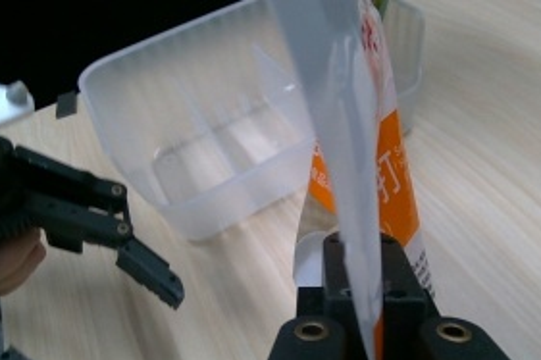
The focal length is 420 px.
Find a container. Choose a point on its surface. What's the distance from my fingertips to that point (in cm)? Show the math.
Where the fingertips would meet: pixel (348, 255), depth ≈ 11.2 cm
Container: pixel (195, 101), depth ≈ 37.5 cm
Ahead = object depth - fingertip depth = 37.5 - 11.2 = 26.3 cm
Right of the fingertips ≈ -11.6 cm
Down from the fingertips ≈ -12.3 cm
Total distance = √(ahead² + right² + down²) = √(26.3² + (-11.6)² + (-12.3)²) = 31.3 cm
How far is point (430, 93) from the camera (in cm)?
39.0
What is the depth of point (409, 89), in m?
0.312
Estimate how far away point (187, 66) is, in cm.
35.3
